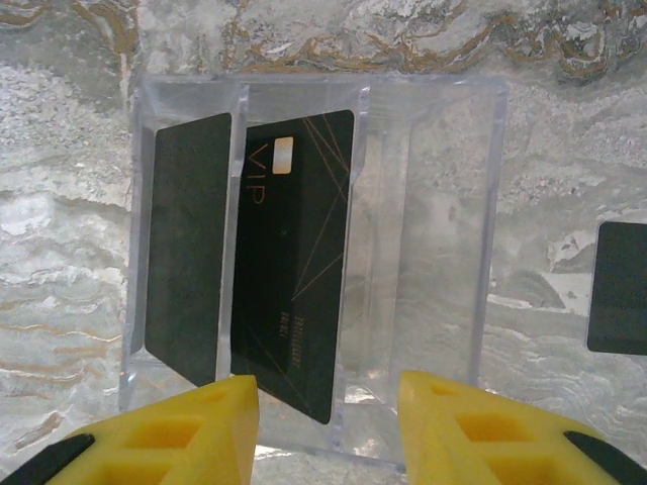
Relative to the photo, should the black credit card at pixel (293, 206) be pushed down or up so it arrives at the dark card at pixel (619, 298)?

down

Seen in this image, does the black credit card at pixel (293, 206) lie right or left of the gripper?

left

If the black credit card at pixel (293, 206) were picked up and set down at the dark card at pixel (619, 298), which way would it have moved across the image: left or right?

right

